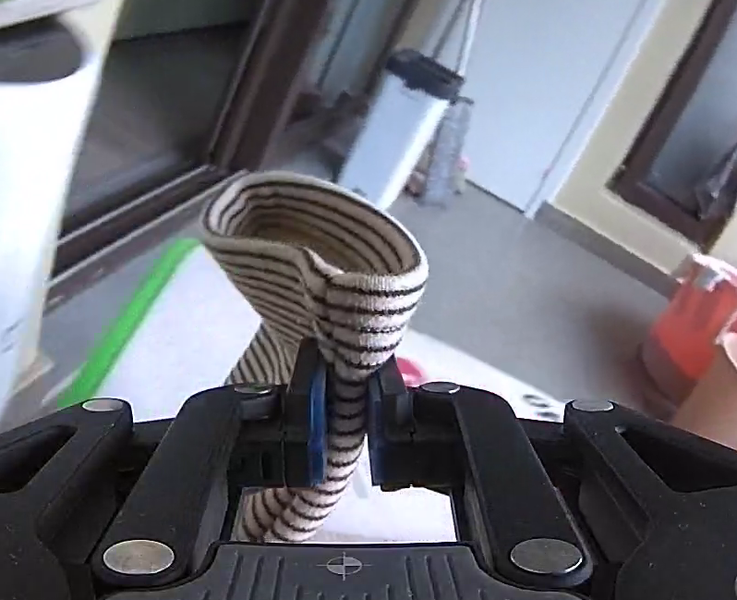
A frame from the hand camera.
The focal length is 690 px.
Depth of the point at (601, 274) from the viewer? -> 2.1 m.
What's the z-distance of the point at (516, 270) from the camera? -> 1.9 m.
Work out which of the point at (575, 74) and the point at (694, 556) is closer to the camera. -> The point at (694, 556).
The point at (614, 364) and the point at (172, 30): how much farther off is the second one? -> 0.3 m.
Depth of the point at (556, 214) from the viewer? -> 2.3 m.
